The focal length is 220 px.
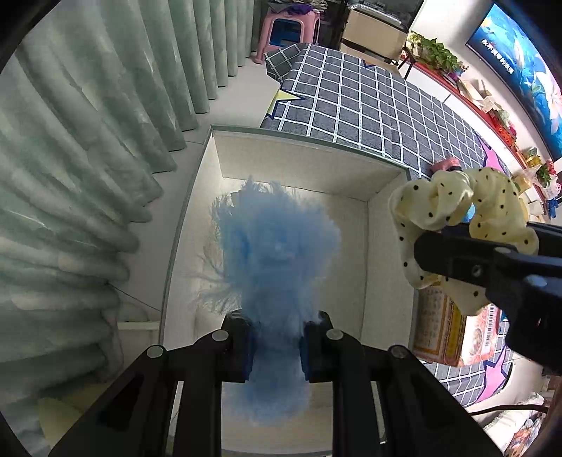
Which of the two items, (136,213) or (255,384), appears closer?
(255,384)

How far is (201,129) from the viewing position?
36.41 inches

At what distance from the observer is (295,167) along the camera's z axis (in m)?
0.229

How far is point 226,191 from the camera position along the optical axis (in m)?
0.261

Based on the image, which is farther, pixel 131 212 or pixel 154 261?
pixel 154 261

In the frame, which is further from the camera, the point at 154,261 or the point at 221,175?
the point at 154,261

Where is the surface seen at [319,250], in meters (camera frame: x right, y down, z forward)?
(0.020, 0.005, 0.096)

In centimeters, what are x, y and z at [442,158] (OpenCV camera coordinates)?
(34.6, -16.9, 32.7)

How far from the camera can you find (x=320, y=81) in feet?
1.095

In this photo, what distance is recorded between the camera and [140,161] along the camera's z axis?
64.2cm

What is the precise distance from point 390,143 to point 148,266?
34.75 inches

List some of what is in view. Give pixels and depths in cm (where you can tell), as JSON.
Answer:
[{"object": "open white box", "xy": [383, 253], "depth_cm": 22.0}, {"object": "fluffy blue scrunchie", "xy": [278, 260], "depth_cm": 8.4}, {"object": "red printed packet", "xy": [453, 334]}]

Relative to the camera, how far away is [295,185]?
266 millimetres

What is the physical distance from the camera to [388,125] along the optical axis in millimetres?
326

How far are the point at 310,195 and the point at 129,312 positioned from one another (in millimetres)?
847

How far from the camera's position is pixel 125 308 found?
69.9cm

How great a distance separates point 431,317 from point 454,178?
127 mm

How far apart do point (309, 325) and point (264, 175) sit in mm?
203
